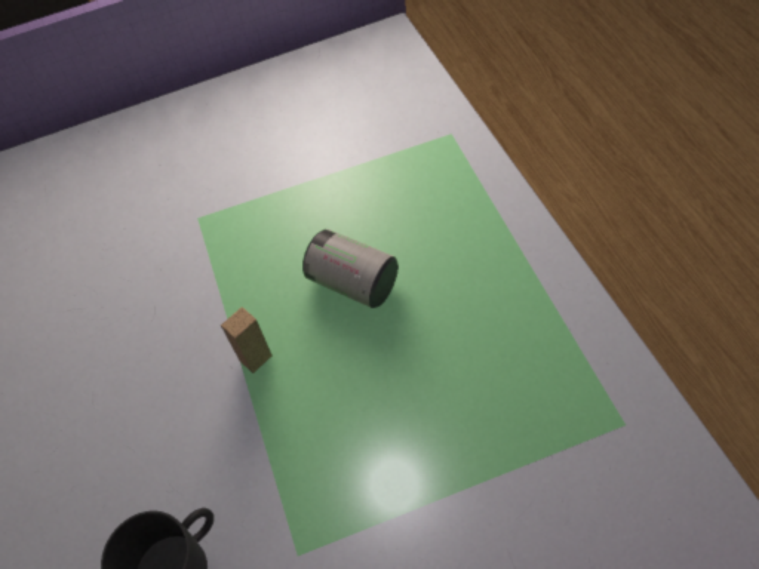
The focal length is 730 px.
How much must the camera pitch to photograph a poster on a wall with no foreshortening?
roughly 57°

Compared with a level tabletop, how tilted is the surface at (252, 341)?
roughly 90°

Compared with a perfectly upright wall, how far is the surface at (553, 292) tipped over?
roughly 90°

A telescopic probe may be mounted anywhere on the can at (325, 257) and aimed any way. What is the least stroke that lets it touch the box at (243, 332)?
roughly 10.2 cm

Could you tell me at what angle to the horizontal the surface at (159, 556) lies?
roughly 0°

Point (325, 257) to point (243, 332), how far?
roughly 15.2 cm

